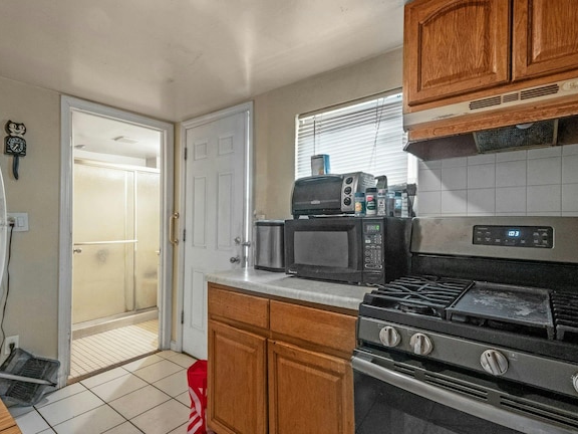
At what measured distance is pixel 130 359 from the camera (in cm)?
283

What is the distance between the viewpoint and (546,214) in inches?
49.2

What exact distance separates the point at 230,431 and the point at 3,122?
2.35m

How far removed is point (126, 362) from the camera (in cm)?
276

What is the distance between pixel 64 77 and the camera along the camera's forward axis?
6.97 ft

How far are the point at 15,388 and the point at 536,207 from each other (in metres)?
3.05

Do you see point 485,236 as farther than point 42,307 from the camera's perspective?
No

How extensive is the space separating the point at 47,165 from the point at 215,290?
65.3 inches

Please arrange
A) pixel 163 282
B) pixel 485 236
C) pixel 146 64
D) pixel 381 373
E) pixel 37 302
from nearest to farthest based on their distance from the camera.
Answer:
pixel 381 373 < pixel 485 236 < pixel 146 64 < pixel 37 302 < pixel 163 282

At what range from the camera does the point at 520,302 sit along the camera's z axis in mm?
994

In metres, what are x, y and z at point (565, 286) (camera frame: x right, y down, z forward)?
(0.99, 0.25, 1.11)

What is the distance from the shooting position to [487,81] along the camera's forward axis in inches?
44.2

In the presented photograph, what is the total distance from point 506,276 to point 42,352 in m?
2.89

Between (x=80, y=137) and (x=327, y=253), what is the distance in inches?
135

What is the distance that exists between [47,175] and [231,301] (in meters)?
1.76

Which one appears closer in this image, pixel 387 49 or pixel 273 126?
pixel 387 49

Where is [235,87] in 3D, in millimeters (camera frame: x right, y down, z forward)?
(-374, -907, 2264)

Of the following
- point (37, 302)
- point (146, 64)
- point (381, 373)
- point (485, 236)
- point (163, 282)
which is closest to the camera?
point (381, 373)

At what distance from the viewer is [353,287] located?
135 cm

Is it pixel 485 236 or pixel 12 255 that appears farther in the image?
pixel 12 255

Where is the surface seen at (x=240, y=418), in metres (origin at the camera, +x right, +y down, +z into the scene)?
(-0.23, 0.94, 1.51)

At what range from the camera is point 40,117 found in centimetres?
229

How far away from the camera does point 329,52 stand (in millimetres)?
1764
